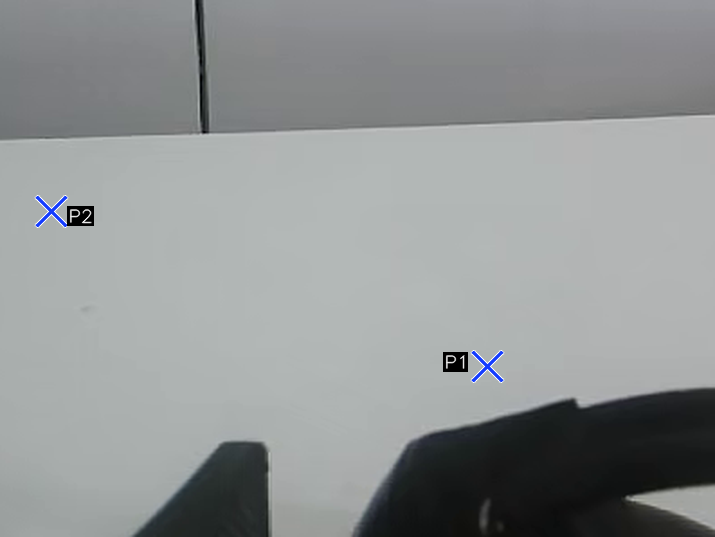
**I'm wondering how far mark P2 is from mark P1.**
Approx. 16.3cm

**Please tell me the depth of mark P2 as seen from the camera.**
Approx. 38.8cm

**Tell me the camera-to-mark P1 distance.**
Approx. 33.6cm

